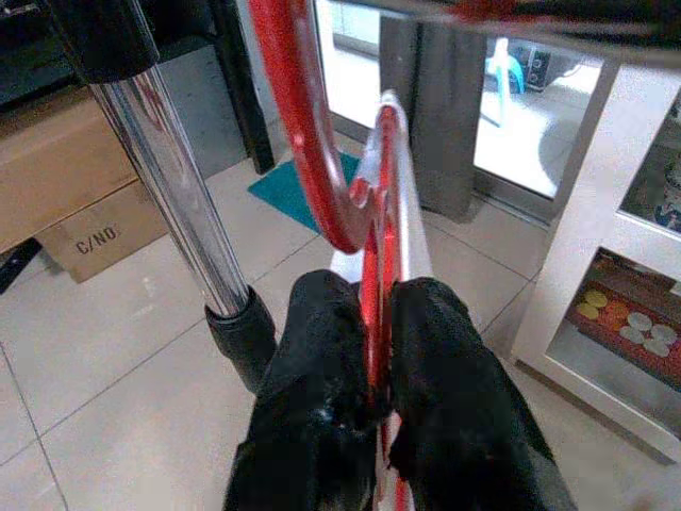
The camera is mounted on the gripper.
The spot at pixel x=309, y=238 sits 49.3 in from the camera.
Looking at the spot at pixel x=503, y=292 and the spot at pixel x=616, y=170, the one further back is the spot at pixel x=503, y=292.
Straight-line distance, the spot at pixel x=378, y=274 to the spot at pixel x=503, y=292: 40.5 in.
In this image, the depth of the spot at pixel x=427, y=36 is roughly 34.5 in.
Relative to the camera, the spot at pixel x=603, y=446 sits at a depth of 31.1 in.
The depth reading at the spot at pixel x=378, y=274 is 3.6 in.
